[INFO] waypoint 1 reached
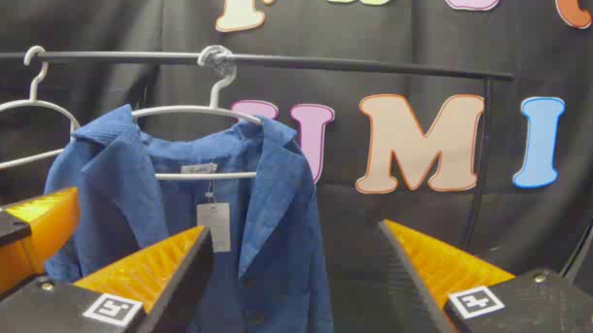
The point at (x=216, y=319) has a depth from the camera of 30.6 cm.
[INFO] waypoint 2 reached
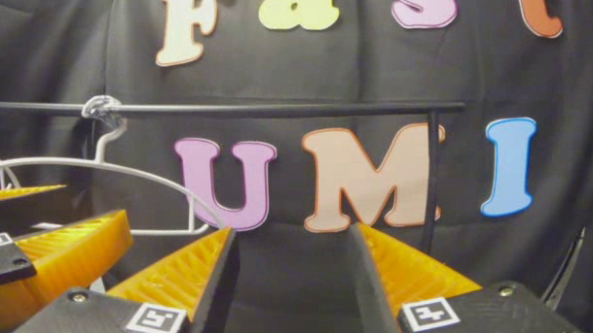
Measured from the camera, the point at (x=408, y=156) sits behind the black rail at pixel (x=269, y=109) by 33.3 cm.
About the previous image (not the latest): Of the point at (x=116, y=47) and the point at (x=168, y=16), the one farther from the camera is the point at (x=168, y=16).
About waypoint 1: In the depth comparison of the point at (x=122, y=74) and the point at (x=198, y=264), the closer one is the point at (x=198, y=264).
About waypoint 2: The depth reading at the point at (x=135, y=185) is 86.7 cm.
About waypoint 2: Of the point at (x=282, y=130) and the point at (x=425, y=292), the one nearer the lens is the point at (x=425, y=292).
